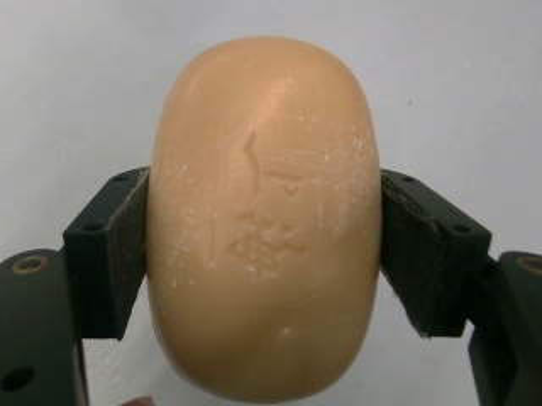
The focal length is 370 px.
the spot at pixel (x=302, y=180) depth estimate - 80 millimeters
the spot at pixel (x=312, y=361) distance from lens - 82 millimeters
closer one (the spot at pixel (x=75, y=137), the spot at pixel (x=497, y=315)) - The spot at pixel (x=497, y=315)
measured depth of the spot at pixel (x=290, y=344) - 80 millimeters
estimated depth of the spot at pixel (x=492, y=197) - 189 millimeters
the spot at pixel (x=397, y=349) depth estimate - 169 millimeters
